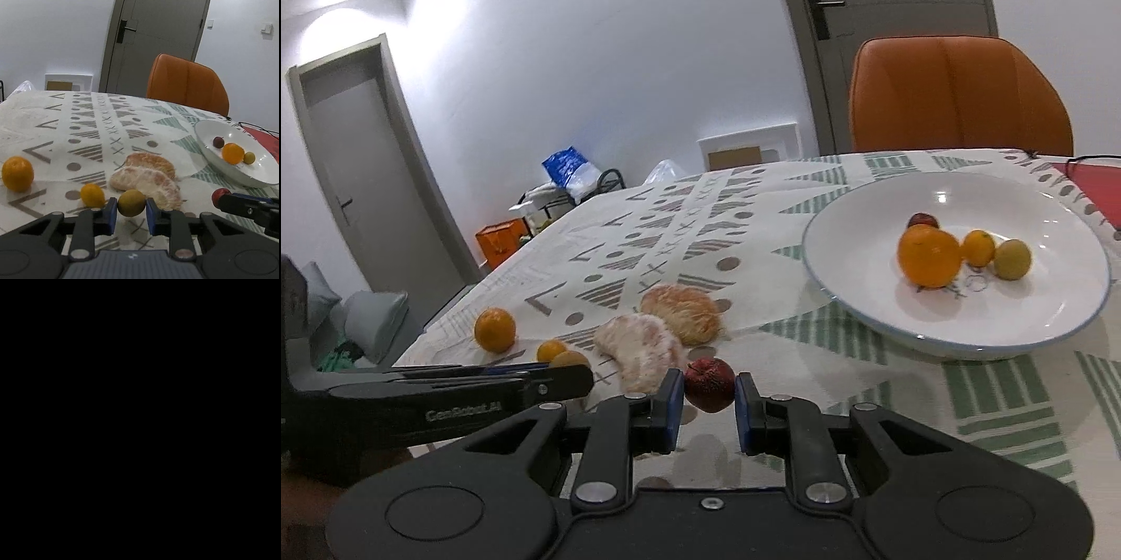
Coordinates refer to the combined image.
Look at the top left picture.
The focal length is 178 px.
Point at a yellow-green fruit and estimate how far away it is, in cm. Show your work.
Location: (131, 202)
Edge pixels: (131, 189), (131, 217)
Size in pixels = 217 − 189 = 28 px
Actual size ≈ 2.3 cm
Depth = focal length × actual size / size in pixels = 178 × 2.3 / 28 = 14.6 cm
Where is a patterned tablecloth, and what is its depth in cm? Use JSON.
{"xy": [15, 124], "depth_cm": 27.1}
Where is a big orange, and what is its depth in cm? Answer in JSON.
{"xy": [17, 174], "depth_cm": 15.6}
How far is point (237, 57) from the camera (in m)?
1.012
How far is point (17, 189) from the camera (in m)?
0.161
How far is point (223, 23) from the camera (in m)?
1.061
